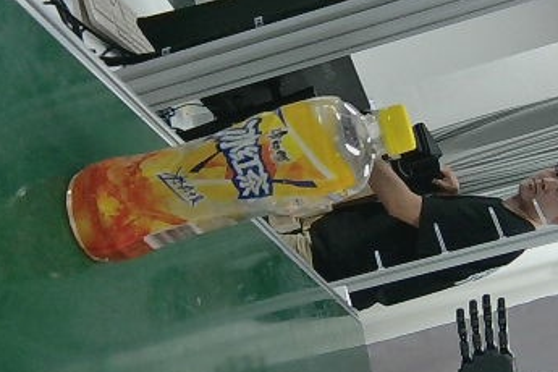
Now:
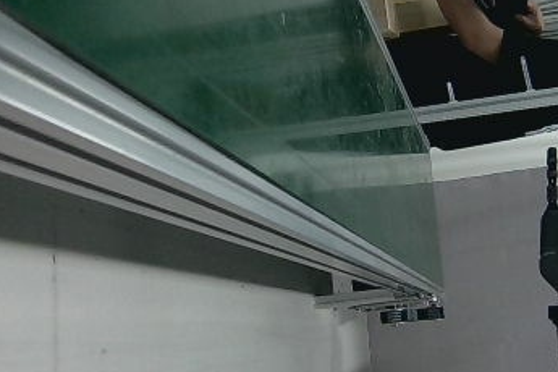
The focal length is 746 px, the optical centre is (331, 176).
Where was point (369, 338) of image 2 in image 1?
out of view
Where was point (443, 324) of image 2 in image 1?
out of view
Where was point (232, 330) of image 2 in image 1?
out of view
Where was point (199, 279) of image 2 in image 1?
out of view
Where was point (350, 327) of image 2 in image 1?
out of view
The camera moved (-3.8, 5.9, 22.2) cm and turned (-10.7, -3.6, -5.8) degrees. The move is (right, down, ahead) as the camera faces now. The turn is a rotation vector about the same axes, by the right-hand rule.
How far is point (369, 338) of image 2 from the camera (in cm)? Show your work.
In image 1: out of view, so can't triangulate
Estimated depth ≈ 162.5 cm
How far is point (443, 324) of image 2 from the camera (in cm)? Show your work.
In image 1: out of view, so can't triangulate
Estimated depth ≈ 159.7 cm
